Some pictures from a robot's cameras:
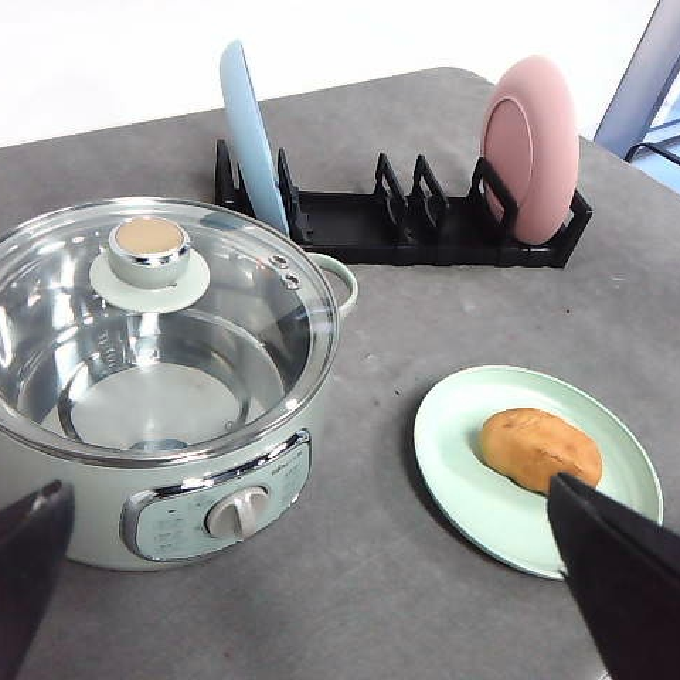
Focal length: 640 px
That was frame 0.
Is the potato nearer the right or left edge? right
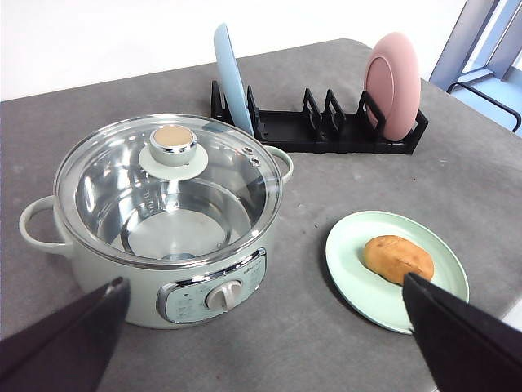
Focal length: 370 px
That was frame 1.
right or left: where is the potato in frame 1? right
